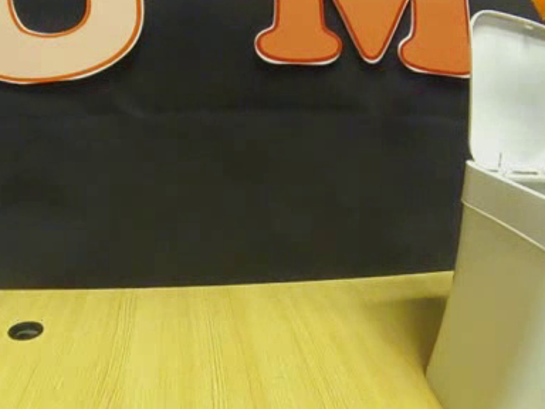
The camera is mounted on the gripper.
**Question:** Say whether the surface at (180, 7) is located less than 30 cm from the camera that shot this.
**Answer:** No.

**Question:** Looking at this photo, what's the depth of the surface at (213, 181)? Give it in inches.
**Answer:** 25.9 in.

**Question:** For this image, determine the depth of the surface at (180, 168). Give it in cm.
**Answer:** 63.9 cm.

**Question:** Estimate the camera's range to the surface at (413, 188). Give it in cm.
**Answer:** 73.9 cm.

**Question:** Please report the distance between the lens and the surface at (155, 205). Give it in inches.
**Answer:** 25.6 in.

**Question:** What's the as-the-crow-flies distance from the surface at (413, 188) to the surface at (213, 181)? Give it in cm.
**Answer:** 33.6 cm.

